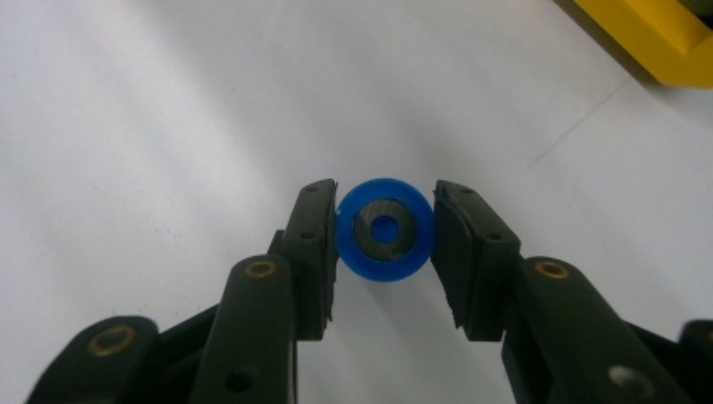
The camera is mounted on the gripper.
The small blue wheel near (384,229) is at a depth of 89 mm.
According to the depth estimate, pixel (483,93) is 154 mm from the camera.
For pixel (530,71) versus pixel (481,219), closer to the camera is pixel (481,219).
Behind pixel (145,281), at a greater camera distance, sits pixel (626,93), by 22 mm.
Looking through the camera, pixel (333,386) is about 129 mm away.
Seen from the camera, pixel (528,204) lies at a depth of 145 mm.
